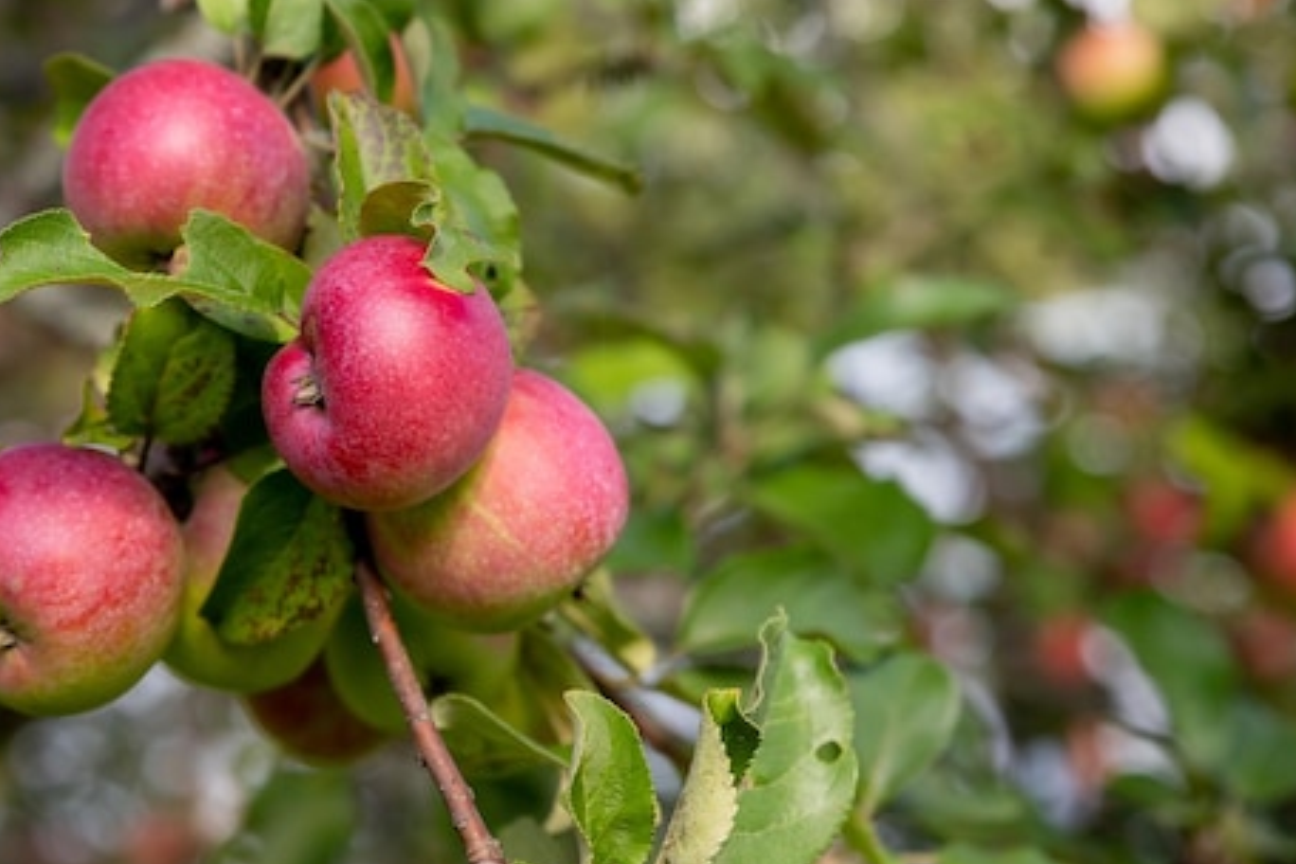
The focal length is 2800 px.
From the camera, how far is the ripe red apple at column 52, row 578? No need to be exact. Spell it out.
seven hundred ten millimetres
